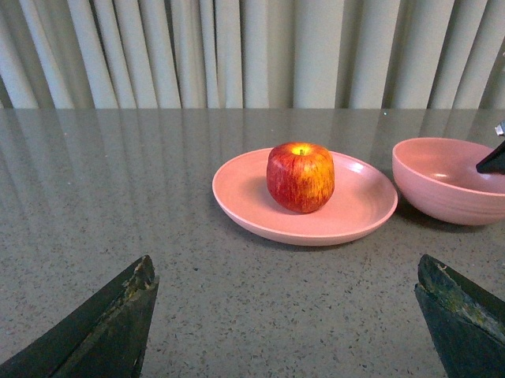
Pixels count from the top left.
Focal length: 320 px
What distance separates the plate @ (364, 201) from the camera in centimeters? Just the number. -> 35.1
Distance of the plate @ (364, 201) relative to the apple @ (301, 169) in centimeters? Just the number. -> 10.0
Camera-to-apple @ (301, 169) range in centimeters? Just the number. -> 29.8
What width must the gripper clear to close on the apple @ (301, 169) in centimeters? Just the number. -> 6.7
